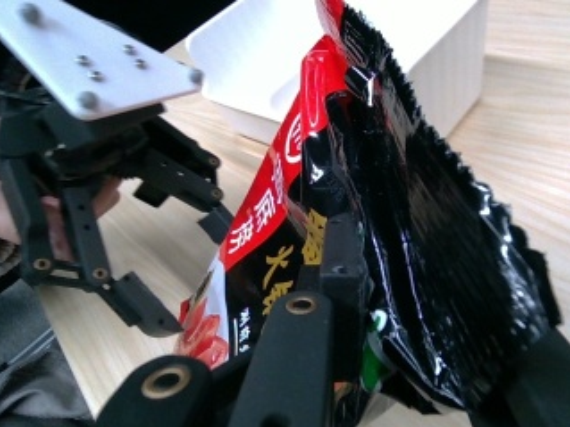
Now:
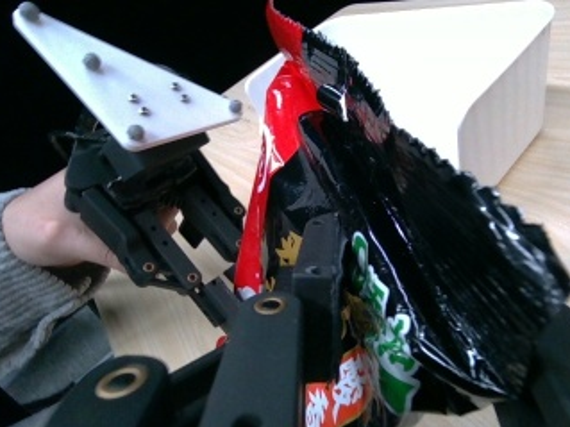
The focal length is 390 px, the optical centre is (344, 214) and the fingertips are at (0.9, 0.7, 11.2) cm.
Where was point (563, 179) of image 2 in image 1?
[496, 144]
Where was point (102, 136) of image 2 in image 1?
[38, 97]
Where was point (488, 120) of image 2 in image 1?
[428, 85]
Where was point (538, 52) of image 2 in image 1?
[477, 21]
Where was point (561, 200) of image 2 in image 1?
[494, 164]
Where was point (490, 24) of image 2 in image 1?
out of view
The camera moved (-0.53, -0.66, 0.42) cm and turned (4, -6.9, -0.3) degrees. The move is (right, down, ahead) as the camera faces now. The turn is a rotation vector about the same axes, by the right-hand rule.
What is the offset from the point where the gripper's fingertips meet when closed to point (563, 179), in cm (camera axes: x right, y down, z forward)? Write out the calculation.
Match in image 1: (496, 144)
Lens distortion: small, but the parallax is too slight for a reliable depth
Depth ~ 26.3 cm
Right of the camera = (x - centre x) * depth / focal length = (563 - 344) * 26.3 / 390 = 14.8 cm
Down from the camera = (y - centre y) * depth / focal length = (179 - 214) * 26.3 / 390 = -2.4 cm
From the fingertips = (right, down, depth) - fingertips = (14.8, -2.4, 26.3) - (0.9, 0.7, 11.2) = (13.9, -3.1, 15.1) cm
If I closed now, would that point be between the fingertips? no
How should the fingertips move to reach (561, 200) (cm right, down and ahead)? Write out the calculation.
Match in image 1: (494, 164)
Lens distortion: small, but the parallax is too slight for a reliable depth
Depth ~ 25.2 cm
Right of the camera ~ 14.2 cm
Down from the camera ~ -0.9 cm
From the fingertips = (right, down, depth) - fingertips = (14.2, -0.9, 25.2) - (0.9, 0.7, 11.2) = (13.3, -1.6, 14.0) cm
If I closed now, would that point be between the fingertips? no
